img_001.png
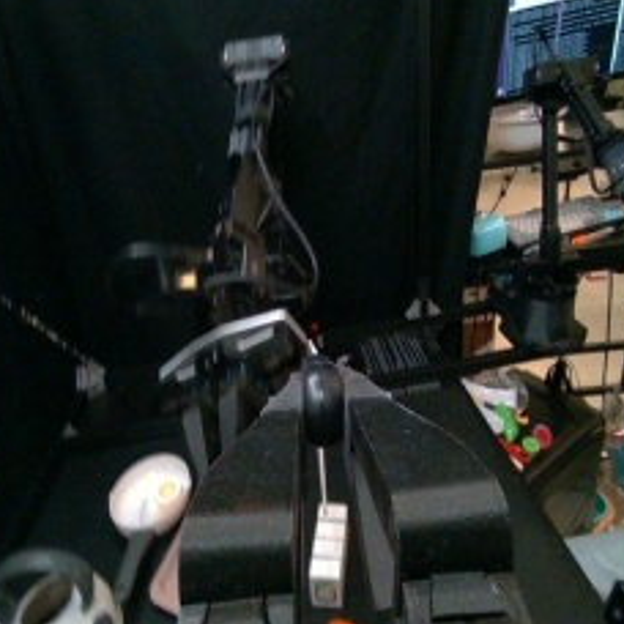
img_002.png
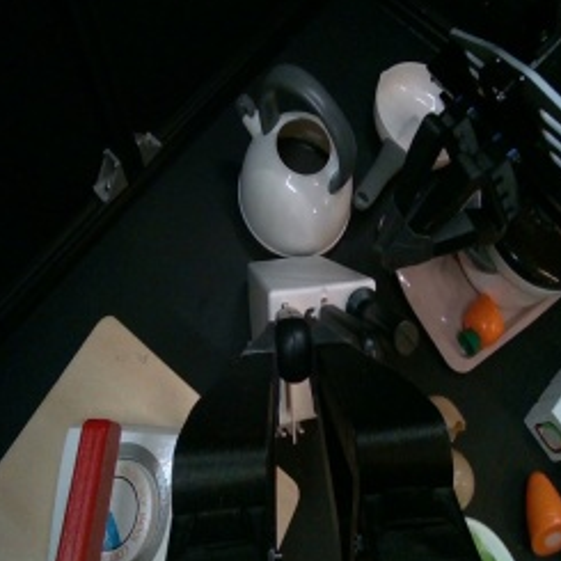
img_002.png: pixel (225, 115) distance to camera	43.3 cm
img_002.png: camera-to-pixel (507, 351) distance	37.3 cm
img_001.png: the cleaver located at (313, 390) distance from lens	12.7 cm
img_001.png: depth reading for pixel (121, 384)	92.0 cm
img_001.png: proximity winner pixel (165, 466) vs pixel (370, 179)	pixel (165, 466)
